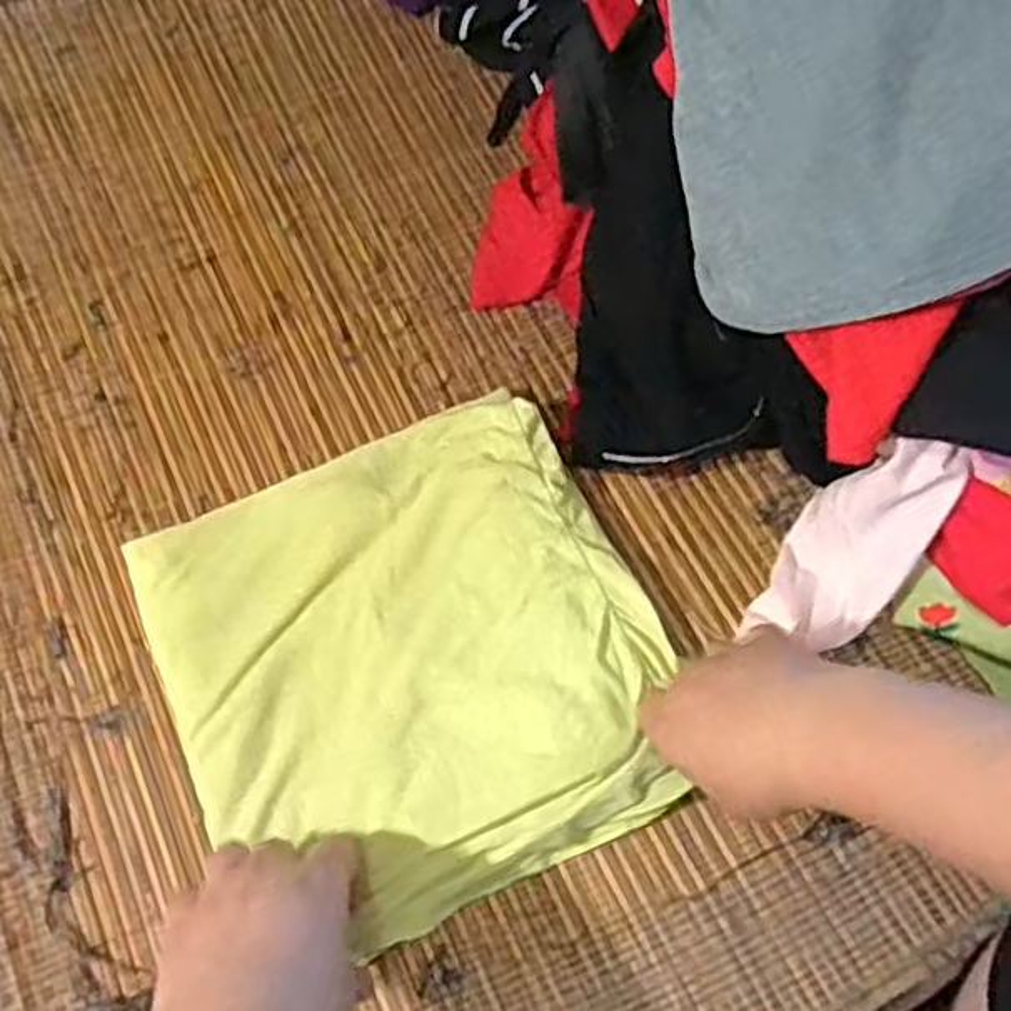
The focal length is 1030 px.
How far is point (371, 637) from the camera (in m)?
0.50
